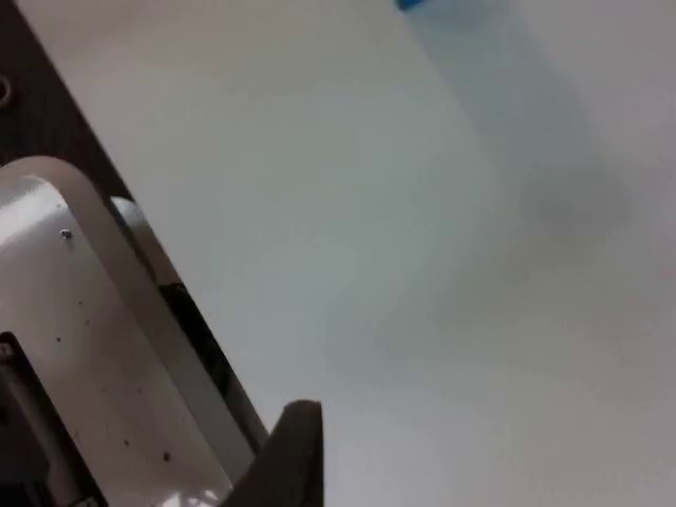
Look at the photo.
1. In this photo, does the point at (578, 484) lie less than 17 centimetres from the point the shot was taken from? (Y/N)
N
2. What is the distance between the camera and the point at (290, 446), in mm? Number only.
95
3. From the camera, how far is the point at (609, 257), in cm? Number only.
33.4
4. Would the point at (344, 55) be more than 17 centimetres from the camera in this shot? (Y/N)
Y
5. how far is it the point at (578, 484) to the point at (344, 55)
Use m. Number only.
0.254
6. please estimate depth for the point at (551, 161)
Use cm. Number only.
34.3
